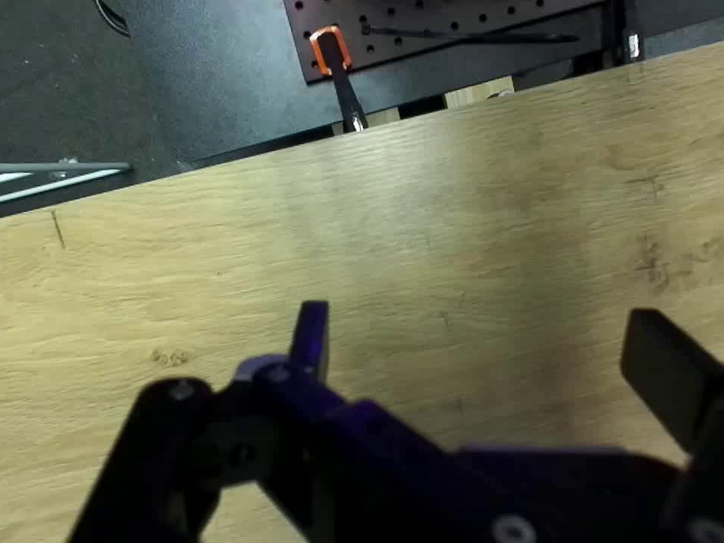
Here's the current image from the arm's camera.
Prompt: Depth to the spot at x=486, y=458, please.
Response: 93mm.

Prompt: What distance is there between the spot at x=591, y=177 and the spot at x=145, y=117?
Response: 1113mm.

Prompt: Who is nearer to the camera, the spot at x=250, y=308 or the spot at x=52, y=117?
Response: The spot at x=250, y=308.

Prompt: How far away does the spot at x=591, y=177 sit from the point where this was shot?
Response: 356mm.

Prompt: Would you say the spot at x=145, y=117 sits under 3000mm away from the camera? (Y/N)
Response: Y.

